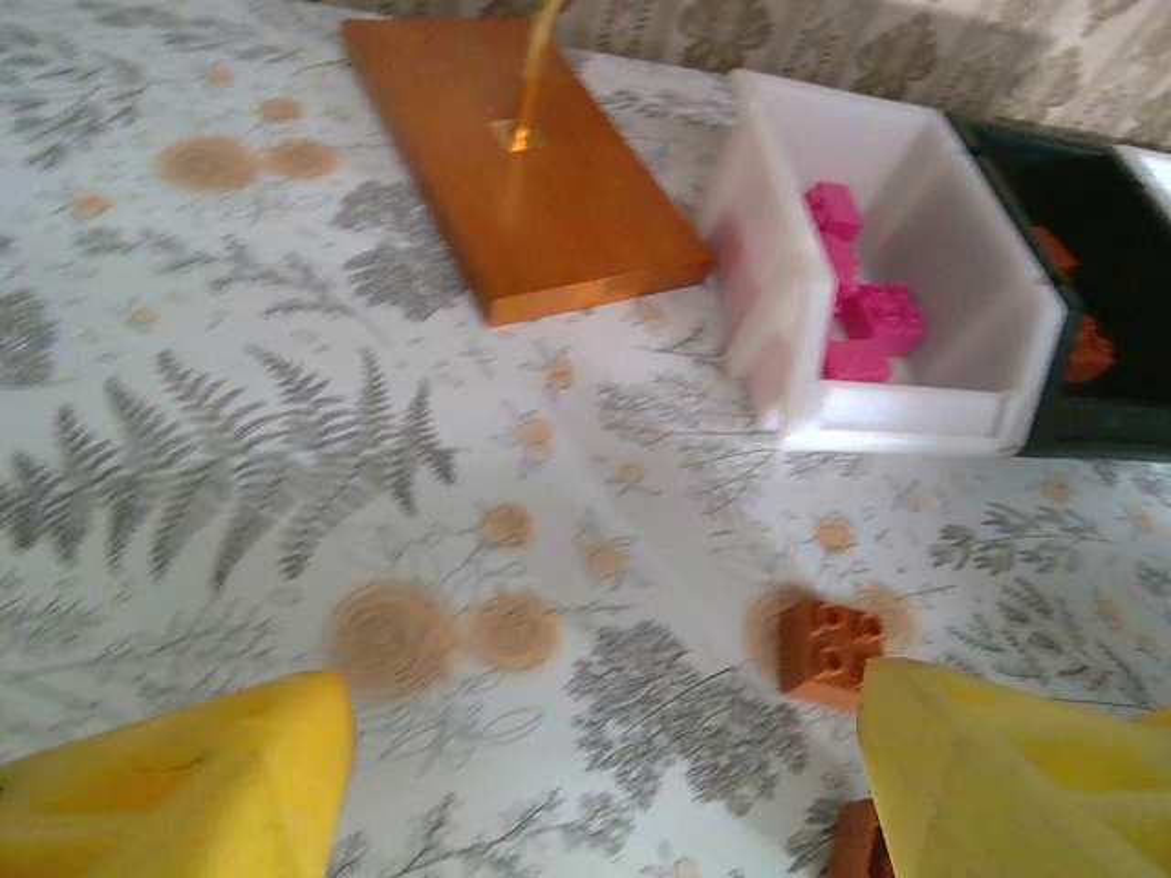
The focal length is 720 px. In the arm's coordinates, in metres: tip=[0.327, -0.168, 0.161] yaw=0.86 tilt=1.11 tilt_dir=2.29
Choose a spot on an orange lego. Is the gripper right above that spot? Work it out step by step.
Orange lego: pixel (829, 650)
Where the gripper would land: (469, 845)
Error right in the picture: about 0.114 m
Error up in the picture: about 0.059 m
Picture right, in the arm's axes = (cos(yaw), sin(yaw)) = (cos(0.86), sin(0.86)) = (0.652, 0.758)
Picture up, in the arm's axes = (-sin(yaw), cos(yaw)) = (-0.758, 0.652)
Move = error right * picture right + error up * picture up = 0.114 * (0.652, 0.758) + 0.059 * (-0.758, 0.652) = (0.030, 0.125) m
New position = tip + move = (0.327, -0.168) + (0.030, 0.125) = (0.357, -0.043) m
Length of the move = sqrt(0.030^2 + 0.125^2) = 0.129 m
Lined up (within 0.02 m)? 0.129 >= 0.02, so no
